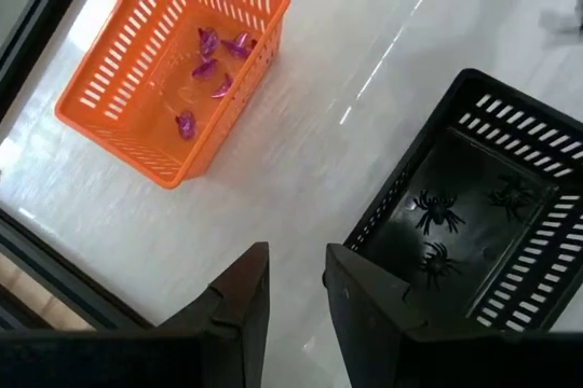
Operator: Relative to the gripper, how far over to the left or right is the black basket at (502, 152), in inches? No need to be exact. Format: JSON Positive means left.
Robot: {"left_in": -6}
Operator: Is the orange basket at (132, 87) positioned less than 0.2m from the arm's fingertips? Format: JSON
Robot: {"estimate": false}
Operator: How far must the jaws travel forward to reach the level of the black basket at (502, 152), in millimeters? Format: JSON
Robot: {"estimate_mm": 139}
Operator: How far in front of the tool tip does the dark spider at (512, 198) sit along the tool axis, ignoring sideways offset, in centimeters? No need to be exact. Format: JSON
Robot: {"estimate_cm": 13}
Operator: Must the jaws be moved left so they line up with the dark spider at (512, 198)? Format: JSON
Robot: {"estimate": false}
